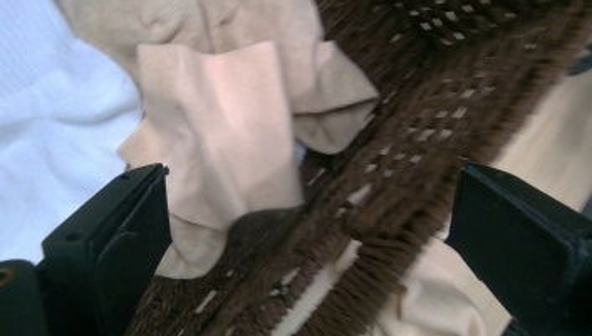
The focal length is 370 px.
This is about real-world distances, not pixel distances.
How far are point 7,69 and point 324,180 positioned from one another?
0.173m

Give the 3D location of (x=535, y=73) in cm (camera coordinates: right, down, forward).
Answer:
(9.3, -3.7, 14.5)

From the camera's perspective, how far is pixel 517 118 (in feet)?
0.444

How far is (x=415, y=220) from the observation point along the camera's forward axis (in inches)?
5.15

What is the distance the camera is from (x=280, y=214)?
0.212 meters

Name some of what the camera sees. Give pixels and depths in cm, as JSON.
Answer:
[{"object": "basket wall", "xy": [438, 101], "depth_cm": 18.6}, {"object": "white cloth", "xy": [12, 126], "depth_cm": 16.5}, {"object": "table", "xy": [547, 141], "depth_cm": 29.8}, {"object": "beige sock", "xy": [230, 116], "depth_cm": 17.1}]

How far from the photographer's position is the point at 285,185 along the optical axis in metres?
0.171

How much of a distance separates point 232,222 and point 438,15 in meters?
0.178

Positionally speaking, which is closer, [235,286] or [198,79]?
[198,79]

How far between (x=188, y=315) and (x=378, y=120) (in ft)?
0.537

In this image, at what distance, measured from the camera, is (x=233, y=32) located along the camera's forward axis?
0.642 ft

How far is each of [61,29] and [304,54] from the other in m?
0.119

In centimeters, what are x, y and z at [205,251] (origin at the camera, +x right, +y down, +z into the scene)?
(-4.9, 4.5, 19.4)

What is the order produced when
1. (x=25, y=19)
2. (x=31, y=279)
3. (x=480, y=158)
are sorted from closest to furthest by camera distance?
1. (x=31, y=279)
2. (x=480, y=158)
3. (x=25, y=19)

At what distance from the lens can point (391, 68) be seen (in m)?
0.245

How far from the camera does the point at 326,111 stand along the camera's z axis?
0.206 metres

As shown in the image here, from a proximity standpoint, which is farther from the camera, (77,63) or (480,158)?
(77,63)

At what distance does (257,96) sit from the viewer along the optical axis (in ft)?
0.562
